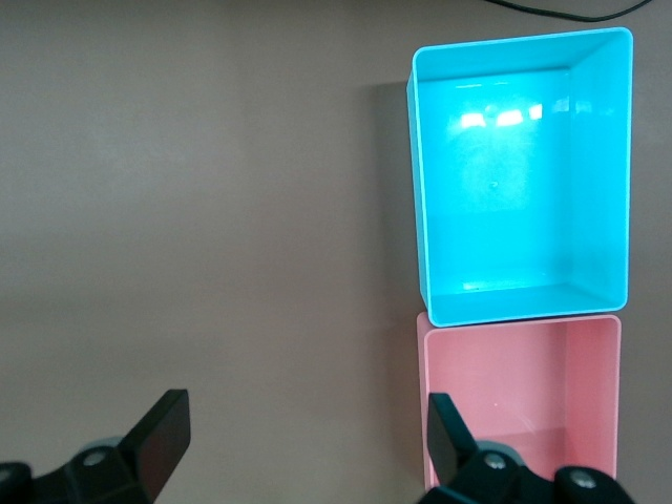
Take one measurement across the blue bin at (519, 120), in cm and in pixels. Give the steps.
True size ~ 32.1 cm
Edge pixels: (518, 38), (536, 316)
Size in the image = sqrt((536 - 518)**2 + (316 - 38)**2) = 279 px
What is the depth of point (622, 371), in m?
0.603
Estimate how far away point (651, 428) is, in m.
0.616
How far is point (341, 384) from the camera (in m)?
0.607
